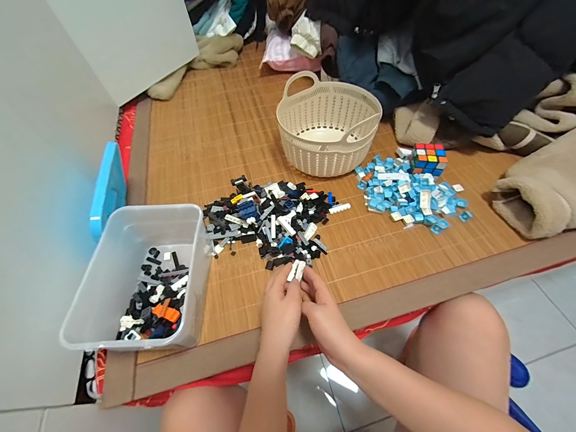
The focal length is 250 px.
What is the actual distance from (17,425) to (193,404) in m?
0.188

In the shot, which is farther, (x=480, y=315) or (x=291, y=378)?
(x=291, y=378)

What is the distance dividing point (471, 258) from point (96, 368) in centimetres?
67.4

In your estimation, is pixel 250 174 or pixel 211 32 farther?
pixel 211 32

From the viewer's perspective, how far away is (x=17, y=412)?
10.53 inches

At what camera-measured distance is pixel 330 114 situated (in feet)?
2.213

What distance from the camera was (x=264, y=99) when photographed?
80.7 centimetres

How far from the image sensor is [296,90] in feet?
2.674

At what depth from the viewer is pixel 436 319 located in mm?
450

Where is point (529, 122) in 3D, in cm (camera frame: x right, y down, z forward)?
(56.1, -21.5, 58.2)

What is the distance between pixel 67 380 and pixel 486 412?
1.777ft

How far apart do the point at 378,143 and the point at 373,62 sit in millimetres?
196

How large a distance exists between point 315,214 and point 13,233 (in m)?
0.486

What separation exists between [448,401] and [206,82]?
1.007 m

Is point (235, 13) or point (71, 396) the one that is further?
point (235, 13)

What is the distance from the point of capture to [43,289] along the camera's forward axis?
0.364 meters

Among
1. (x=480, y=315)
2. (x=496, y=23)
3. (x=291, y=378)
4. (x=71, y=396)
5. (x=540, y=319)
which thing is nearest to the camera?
(x=71, y=396)

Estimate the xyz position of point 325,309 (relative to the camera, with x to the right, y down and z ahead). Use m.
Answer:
(0.051, 0.128, 0.344)

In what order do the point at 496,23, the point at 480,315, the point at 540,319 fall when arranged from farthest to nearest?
the point at 540,319, the point at 496,23, the point at 480,315

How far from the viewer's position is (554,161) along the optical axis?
0.537 meters

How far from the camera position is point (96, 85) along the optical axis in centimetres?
64.5

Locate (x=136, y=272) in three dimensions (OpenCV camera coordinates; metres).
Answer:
(-0.286, 0.108, 0.474)

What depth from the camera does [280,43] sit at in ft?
2.734
